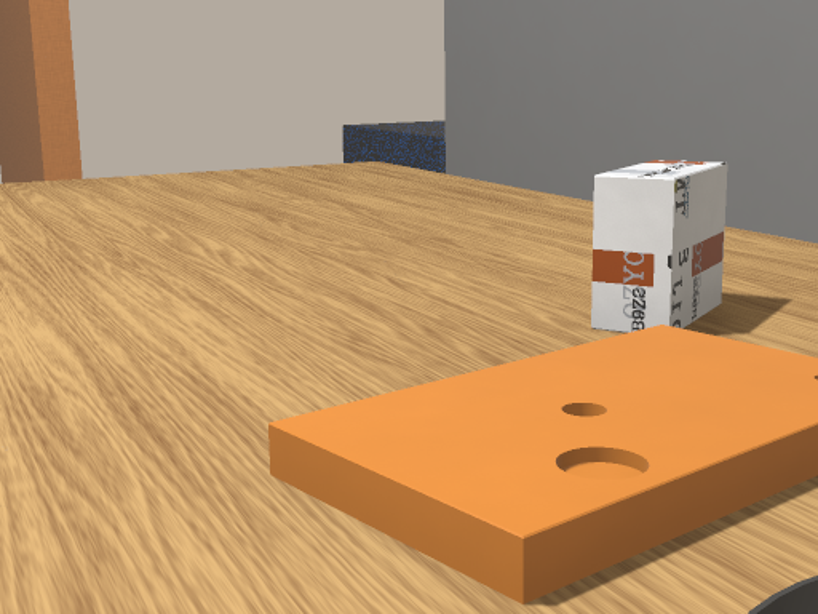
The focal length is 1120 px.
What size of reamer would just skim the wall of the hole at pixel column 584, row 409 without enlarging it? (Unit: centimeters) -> approximately 1.6 centimeters
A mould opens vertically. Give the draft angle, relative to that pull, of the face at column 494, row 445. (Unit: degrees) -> approximately 90°
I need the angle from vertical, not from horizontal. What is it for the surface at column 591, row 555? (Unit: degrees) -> approximately 0°
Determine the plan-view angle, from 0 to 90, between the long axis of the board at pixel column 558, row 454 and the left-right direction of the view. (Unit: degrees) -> approximately 39°
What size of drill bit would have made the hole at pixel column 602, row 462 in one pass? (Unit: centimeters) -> approximately 2.8 centimeters
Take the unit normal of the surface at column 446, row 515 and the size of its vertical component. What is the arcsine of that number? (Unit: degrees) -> approximately 0°
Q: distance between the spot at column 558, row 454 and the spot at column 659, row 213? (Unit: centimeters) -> approximately 23.8 centimeters
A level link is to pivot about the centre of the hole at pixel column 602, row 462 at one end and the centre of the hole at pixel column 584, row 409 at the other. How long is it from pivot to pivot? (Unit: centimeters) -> approximately 5.3 centimeters
